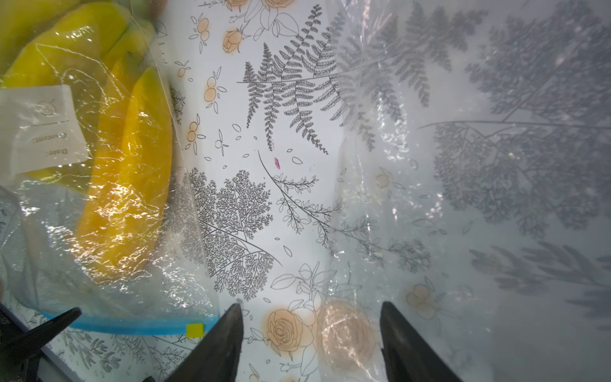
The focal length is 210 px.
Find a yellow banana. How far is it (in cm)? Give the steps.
Position in the image: (143, 179)
Opposite edges: (117, 277), (163, 87)
Size in pixels = √((163 - 117)² + (277 - 87)²) = 195 px
True size ≈ 15.9 cm
Distance from the camera = focal length · true size / size in pixels = 210 · 15.9 / 195 = 17.1 cm
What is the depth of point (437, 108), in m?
0.124
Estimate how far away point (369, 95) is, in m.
0.137
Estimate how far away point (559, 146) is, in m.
0.105
